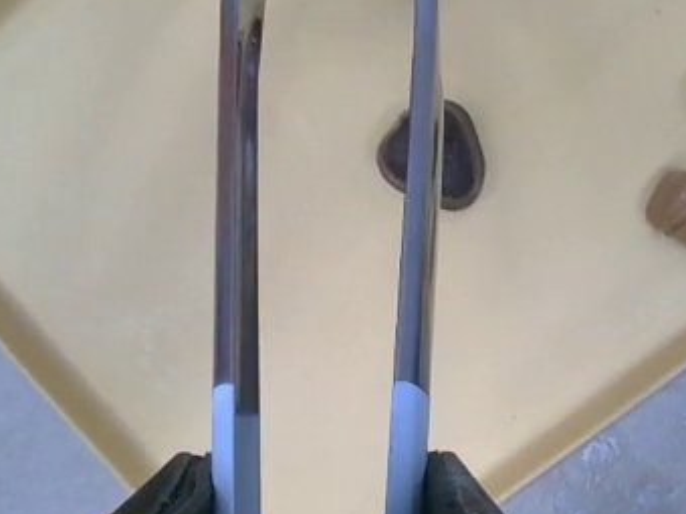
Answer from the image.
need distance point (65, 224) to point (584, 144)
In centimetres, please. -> 16.4cm
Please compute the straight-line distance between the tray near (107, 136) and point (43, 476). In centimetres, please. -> 11.7cm
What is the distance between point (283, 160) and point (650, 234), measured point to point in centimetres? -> 11.6cm
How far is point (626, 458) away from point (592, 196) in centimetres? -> 8.8cm
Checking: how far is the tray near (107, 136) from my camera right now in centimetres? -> 27.5cm
